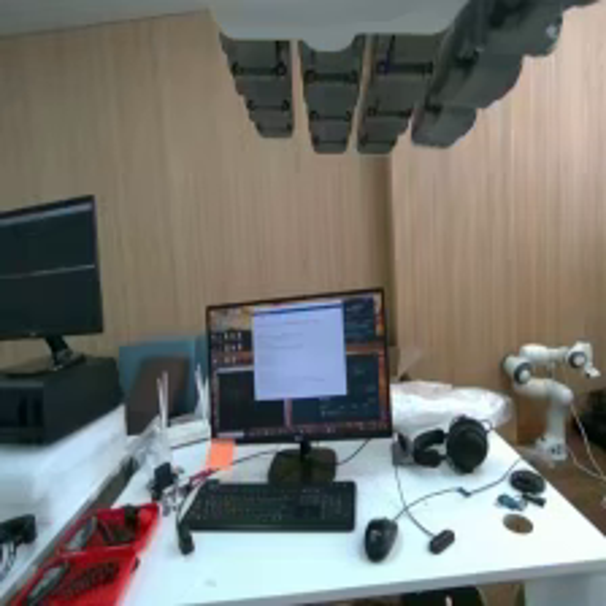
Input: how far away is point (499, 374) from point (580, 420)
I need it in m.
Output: 0.72 metres
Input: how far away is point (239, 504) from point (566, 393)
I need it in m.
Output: 2.20 metres
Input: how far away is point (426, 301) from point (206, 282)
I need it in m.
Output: 1.57 metres
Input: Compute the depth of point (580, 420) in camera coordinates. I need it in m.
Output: 2.64 metres
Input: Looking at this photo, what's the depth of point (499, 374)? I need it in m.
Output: 2.51 metres
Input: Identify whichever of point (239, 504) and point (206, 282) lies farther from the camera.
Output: point (206, 282)
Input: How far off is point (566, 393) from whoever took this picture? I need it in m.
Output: 2.26 metres
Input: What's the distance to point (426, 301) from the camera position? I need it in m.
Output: 2.47 metres
